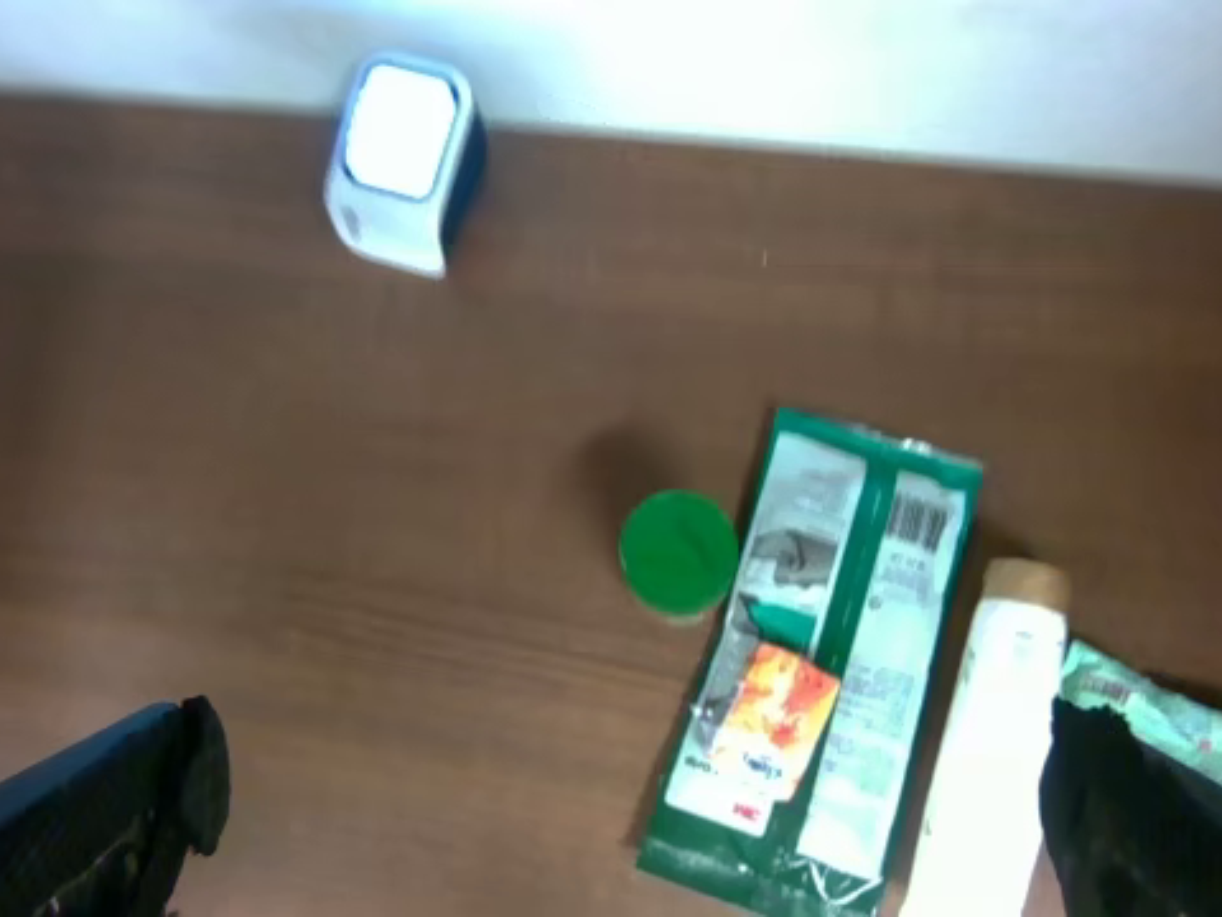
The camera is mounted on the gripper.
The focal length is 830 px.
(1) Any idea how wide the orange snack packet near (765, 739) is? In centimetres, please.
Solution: 5.2 centimetres
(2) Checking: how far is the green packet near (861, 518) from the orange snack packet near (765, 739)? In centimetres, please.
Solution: 15.0 centimetres
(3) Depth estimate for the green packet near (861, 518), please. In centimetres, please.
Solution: 52.3 centimetres
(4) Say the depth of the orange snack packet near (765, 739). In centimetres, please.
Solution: 47.4 centimetres
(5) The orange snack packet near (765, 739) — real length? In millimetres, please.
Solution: 78 millimetres
